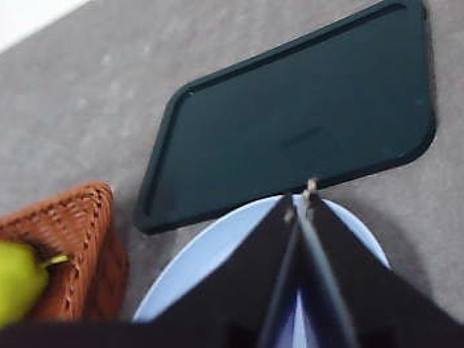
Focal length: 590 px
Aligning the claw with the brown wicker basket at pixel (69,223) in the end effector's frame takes 186 mm left and 199 mm down.
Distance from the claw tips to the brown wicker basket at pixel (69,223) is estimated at 409 mm.
